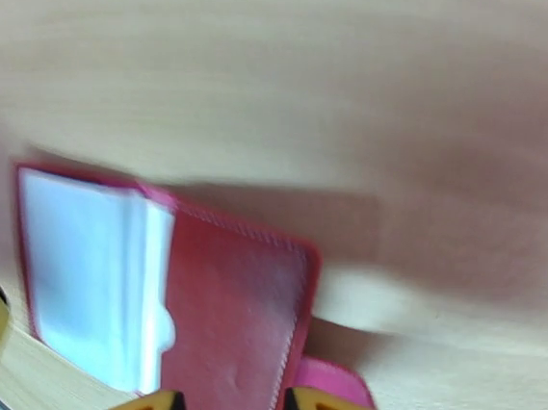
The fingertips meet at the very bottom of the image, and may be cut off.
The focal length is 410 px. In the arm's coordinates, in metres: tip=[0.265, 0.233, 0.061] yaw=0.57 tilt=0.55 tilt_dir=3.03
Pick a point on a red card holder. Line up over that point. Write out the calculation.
Red card holder: pixel (241, 278)
Spot straight below the gripper: (287, 344)
Gap right in the image: about -0.017 m
Gap up in the image: about 0.019 m
Image right, in the arm's axes = (cos(yaw), sin(yaw)) = (cos(0.57), sin(0.57)) = (0.842, 0.540)
Image up, in the arm's axes = (-sin(yaw), cos(yaw)) = (-0.540, 0.842)
Move = gap right * image right + gap up * image up = -0.017 * (0.842, 0.540) + 0.019 * (-0.540, 0.842) = (-0.025, 0.007) m
Goal = tip + move = (0.265, 0.233) + (-0.025, 0.007) = (0.240, 0.240) m
Distance to move = sqrt((-0.025)^2 + 0.007^2) = 0.026 m
Lined up before the move (within 0.02 m)? 0.026 >= 0.02, so no
